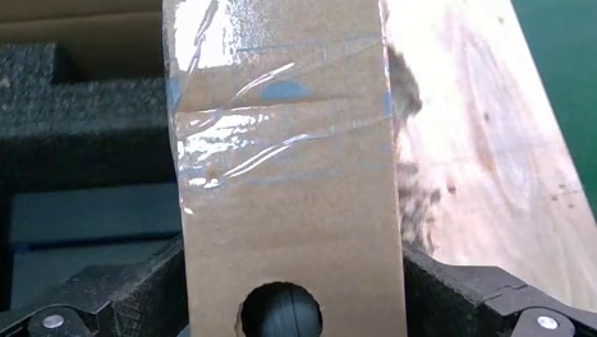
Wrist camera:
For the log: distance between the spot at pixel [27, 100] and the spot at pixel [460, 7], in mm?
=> 1072 millimeters
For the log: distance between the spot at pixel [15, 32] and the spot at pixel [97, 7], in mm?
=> 63 millimeters
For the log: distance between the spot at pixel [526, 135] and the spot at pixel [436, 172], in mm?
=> 203 millimeters
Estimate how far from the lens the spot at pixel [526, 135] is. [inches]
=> 45.3 inches
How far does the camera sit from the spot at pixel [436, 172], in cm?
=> 110.3 centimeters
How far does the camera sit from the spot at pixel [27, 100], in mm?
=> 354 millimeters
